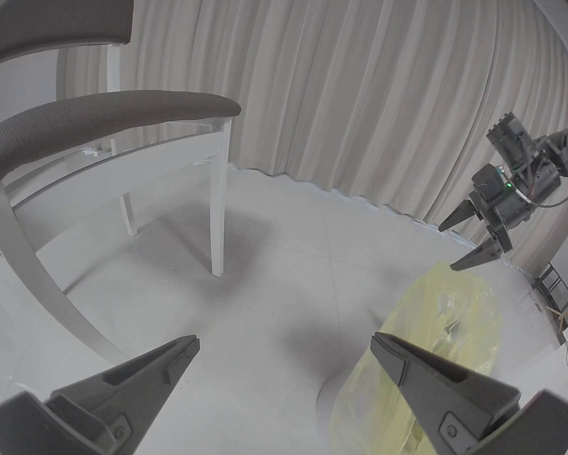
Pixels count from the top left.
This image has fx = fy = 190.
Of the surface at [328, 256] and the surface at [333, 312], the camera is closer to the surface at [333, 312].
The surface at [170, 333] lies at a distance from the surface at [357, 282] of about 57cm.
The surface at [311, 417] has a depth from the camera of 26cm.
